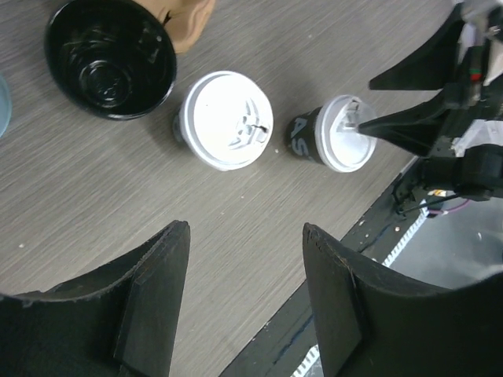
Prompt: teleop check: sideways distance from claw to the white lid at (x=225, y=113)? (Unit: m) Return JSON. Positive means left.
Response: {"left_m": 0.019}

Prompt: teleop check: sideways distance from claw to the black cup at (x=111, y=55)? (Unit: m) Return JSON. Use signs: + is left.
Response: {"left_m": 0.130}

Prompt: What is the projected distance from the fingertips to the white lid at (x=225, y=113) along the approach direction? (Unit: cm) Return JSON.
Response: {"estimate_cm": 15.0}

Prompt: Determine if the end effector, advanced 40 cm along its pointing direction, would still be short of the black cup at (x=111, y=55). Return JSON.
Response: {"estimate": false}

